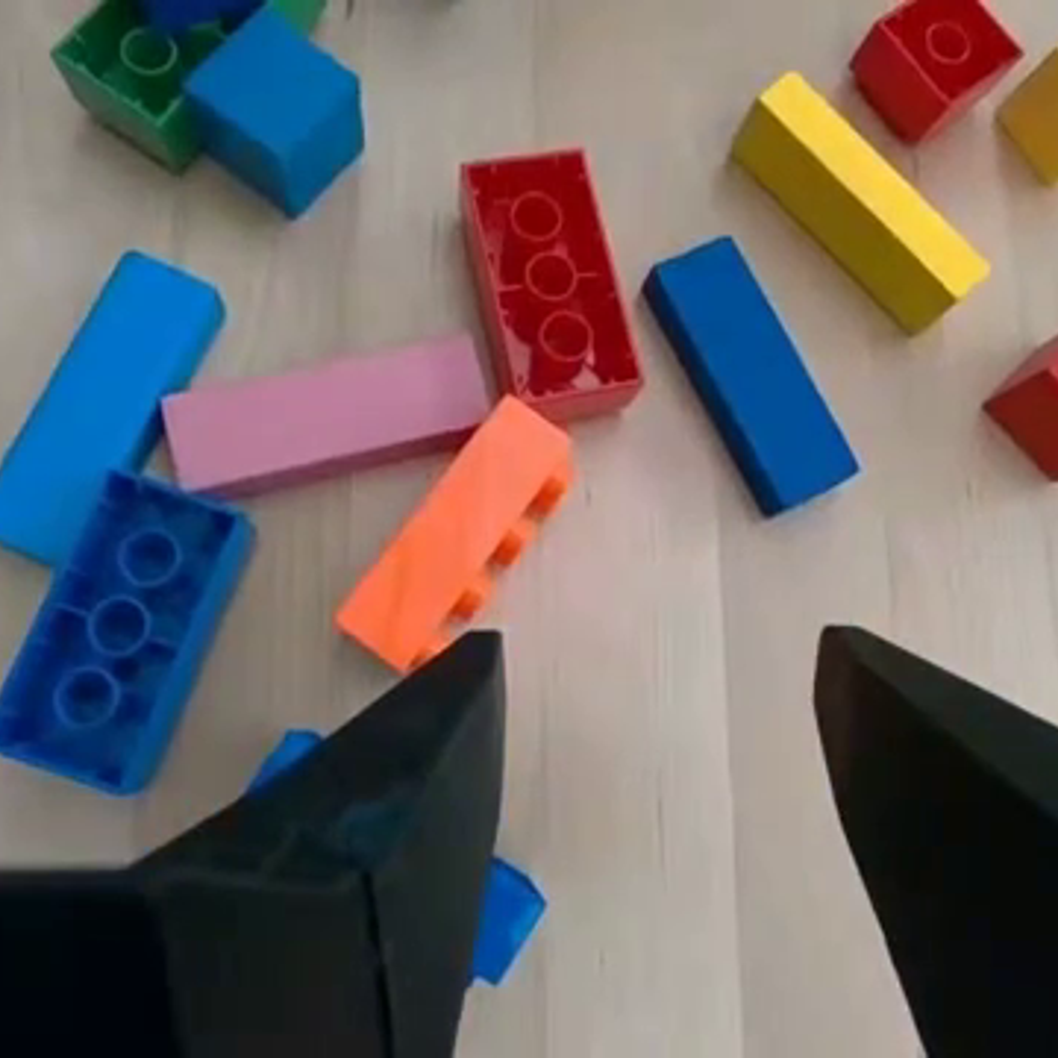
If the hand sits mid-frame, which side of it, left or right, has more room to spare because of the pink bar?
right

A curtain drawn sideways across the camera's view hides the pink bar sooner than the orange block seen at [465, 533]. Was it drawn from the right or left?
left

